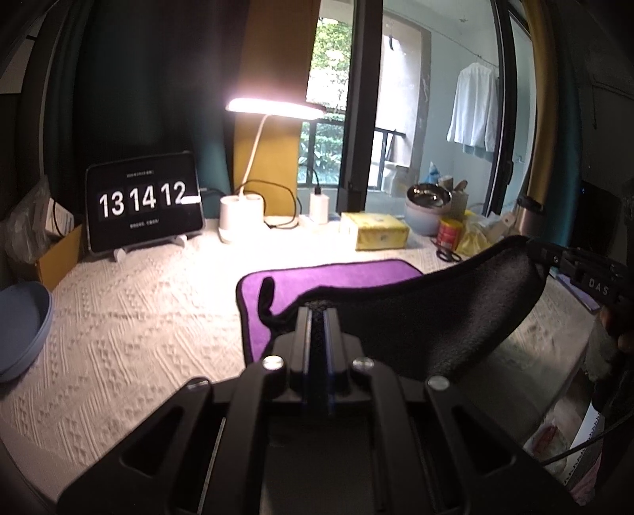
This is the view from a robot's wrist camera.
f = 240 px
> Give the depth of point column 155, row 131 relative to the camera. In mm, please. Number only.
379
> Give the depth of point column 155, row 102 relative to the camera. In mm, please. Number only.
344
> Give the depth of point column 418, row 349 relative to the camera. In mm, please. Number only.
127
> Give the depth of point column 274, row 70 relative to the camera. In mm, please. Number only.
365
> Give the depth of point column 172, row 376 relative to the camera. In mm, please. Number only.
180
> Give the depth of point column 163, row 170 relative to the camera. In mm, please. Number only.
402
